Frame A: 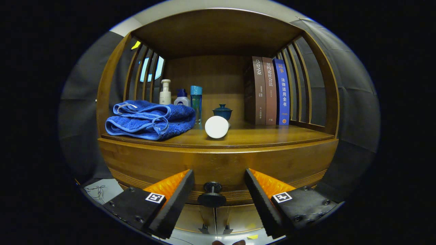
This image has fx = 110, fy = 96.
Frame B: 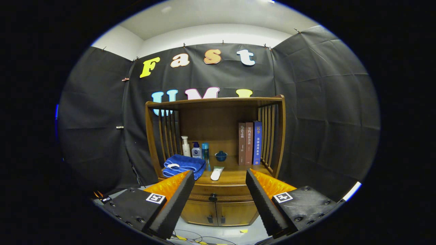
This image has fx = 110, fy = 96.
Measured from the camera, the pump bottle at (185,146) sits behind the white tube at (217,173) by 151 mm.
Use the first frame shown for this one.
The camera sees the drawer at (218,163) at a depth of 134 mm.
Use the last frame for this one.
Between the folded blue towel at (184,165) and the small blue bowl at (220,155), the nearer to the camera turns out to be the folded blue towel.
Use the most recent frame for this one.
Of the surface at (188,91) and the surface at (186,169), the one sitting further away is the surface at (188,91).
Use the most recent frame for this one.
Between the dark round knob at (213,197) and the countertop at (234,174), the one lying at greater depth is the countertop.
